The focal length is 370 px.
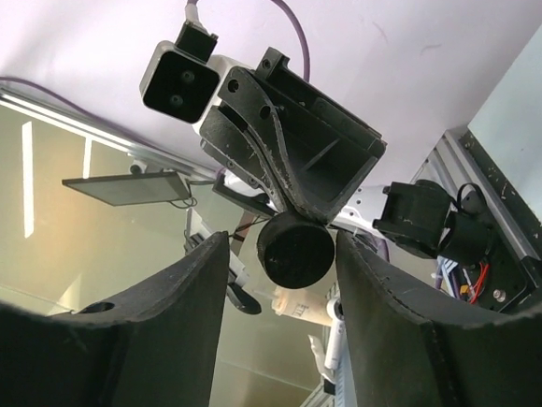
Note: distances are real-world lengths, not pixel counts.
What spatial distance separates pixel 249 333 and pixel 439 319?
61.29 inches

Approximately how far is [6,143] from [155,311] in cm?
116.3

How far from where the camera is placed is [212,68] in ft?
0.805

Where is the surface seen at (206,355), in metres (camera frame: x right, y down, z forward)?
(-0.018, 0.043, 0.105)

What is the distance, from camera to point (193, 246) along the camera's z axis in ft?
2.721

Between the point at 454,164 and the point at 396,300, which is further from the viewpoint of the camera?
the point at 454,164

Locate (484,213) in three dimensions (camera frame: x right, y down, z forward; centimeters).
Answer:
(29.6, 1.4, 49.3)

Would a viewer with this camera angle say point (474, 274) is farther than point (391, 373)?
Yes

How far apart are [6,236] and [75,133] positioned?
2.067 feet

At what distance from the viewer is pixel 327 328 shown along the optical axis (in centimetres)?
95.2

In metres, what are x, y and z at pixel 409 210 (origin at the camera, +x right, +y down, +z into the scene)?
(0.165, 0.009, 0.428)

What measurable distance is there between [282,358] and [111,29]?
1.388 m

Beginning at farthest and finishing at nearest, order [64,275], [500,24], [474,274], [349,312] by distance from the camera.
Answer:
[64,275], [500,24], [474,274], [349,312]

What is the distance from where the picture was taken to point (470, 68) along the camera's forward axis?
0.638 meters

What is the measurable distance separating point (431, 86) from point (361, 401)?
2.258 feet

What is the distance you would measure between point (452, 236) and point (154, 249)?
98.0 centimetres

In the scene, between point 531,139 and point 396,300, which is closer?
point 396,300

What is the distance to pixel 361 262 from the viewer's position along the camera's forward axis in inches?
4.14

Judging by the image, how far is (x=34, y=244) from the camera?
1230 mm

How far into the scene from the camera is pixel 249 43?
667 millimetres

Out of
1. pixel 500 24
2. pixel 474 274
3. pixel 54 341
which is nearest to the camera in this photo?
pixel 54 341

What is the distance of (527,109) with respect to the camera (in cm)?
50.1

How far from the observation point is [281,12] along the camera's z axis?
0.630 meters
